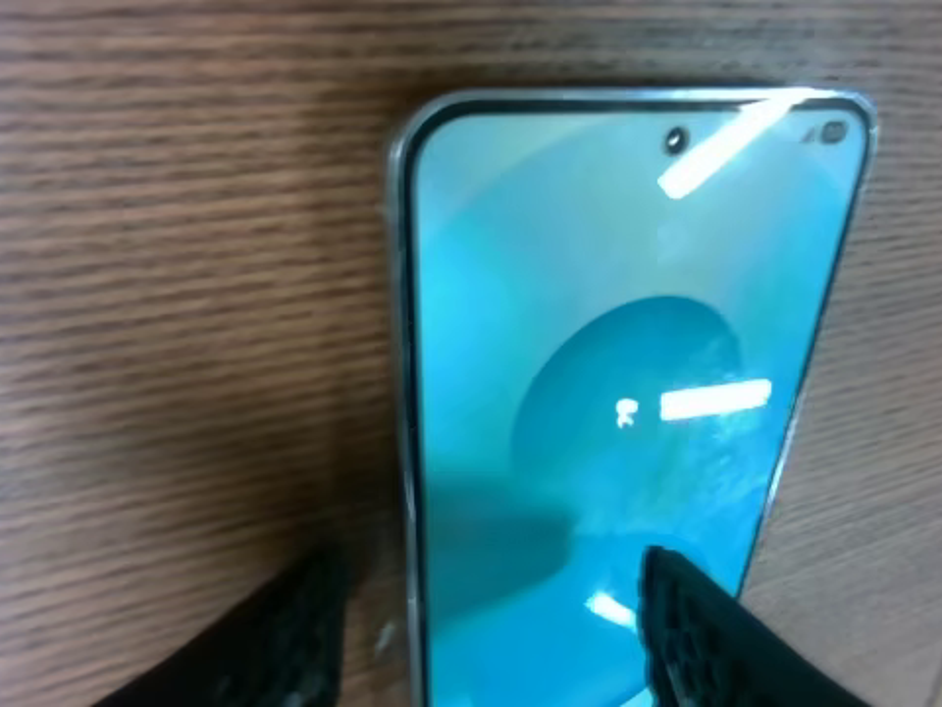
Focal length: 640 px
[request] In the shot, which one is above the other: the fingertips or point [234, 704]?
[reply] the fingertips
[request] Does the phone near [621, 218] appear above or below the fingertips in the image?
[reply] above
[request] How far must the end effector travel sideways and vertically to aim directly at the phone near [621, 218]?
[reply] 1.6 cm right / 5.2 cm up
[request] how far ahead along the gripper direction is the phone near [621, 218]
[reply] 0.9 cm
